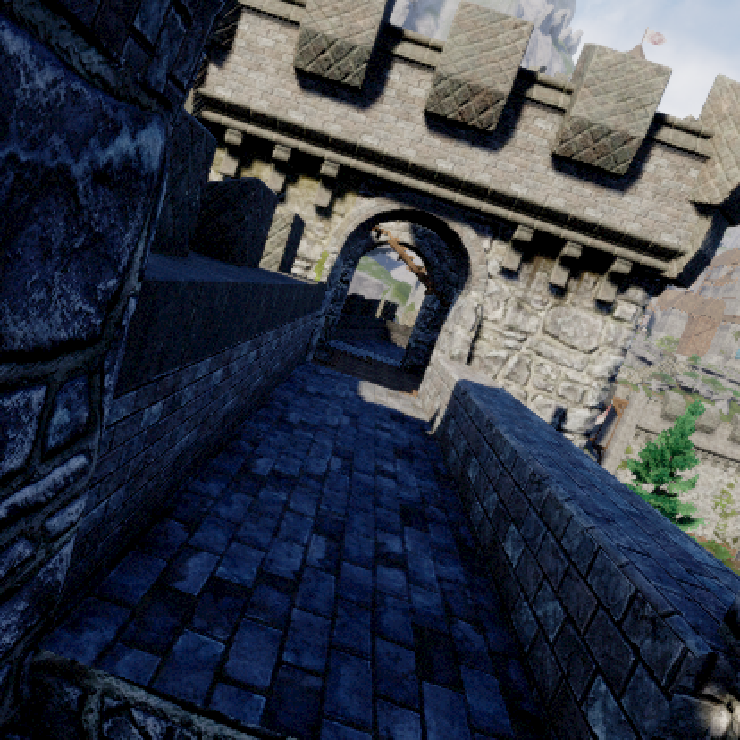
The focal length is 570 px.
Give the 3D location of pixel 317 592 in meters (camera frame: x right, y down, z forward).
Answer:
(-0.35, 1.45, 3.65)

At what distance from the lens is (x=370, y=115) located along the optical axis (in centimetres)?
1112

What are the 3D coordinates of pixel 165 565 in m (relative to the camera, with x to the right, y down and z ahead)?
(-1.25, 1.19, 3.34)

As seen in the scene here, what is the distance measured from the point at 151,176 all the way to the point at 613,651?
2994mm

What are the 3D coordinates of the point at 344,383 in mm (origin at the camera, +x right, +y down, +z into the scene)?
(-549, 285, 11304)

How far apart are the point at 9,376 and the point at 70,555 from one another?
4.23 feet

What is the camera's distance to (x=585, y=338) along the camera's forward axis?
12.2m

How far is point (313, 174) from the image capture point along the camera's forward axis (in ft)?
38.5

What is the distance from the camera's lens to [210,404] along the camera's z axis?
450 centimetres

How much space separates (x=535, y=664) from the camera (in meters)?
3.54

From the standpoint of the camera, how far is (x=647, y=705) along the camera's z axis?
8.17 feet

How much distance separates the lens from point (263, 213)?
7.00 meters

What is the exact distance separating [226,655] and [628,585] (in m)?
2.06

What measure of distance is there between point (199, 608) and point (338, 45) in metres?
10.3

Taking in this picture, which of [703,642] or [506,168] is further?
[506,168]

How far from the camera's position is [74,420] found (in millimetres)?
2071

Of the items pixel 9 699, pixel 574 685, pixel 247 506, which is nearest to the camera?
pixel 9 699

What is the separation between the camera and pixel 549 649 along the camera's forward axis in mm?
3437

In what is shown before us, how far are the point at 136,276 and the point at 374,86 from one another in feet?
33.3

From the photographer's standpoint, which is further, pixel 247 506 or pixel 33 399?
pixel 247 506

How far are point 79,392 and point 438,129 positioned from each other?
34.3 ft

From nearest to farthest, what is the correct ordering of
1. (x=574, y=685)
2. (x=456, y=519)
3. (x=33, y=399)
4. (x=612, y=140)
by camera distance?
(x=33, y=399) < (x=574, y=685) < (x=456, y=519) < (x=612, y=140)

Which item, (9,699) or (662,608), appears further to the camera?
(662,608)
